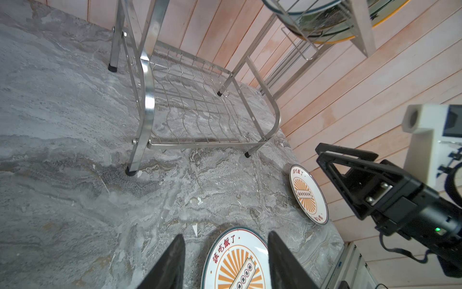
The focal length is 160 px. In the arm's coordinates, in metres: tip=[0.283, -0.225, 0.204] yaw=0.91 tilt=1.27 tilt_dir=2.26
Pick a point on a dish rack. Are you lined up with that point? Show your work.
Dish rack: pixel (182, 91)
Where the gripper would land if lowered vertically: (144, 274)
Offset right in the image ≈ -0.029 m, after correcting for the viewing angle (in raw pixels, the point is right of the landing spot)
Offset up in the image ≈ 0.374 m
Image right, in the arm's axes = (cos(yaw), sin(yaw)) = (cos(0.91), sin(0.91)) = (0.614, 0.790)
Image up, in the arm's axes = (-sin(yaw), cos(yaw)) = (-0.790, 0.614)
Move = offset right * image right + offset up * image up = -0.029 * (0.614, 0.790) + 0.374 * (-0.790, 0.614) = (-0.313, 0.207) m
Goal = tip + move = (0.283, -0.225) + (-0.313, 0.207) = (-0.030, -0.018) m
Distance to move = sqrt((-0.313)^2 + 0.207^2) = 0.375 m
Lined up (within 0.02 m)? 0.375 >= 0.02, so no
